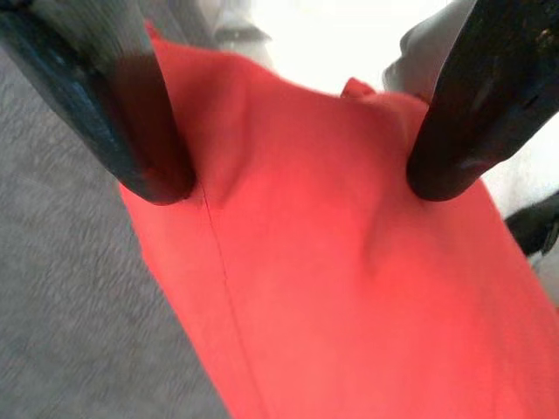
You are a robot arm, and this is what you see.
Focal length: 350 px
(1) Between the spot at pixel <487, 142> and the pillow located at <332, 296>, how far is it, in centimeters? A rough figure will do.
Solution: It comes to 5 cm.
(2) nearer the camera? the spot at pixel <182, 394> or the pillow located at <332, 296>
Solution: The pillow located at <332, 296> is closer to the camera.
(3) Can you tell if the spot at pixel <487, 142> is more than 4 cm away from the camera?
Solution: yep
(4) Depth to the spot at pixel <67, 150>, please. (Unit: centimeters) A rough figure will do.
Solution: It's about 18 cm away.
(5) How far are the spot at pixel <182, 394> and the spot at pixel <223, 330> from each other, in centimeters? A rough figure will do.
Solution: Roughly 13 cm.
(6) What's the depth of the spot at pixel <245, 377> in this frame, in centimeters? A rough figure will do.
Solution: Approximately 10 cm.
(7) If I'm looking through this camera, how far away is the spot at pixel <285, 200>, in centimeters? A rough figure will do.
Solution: Approximately 9 cm.
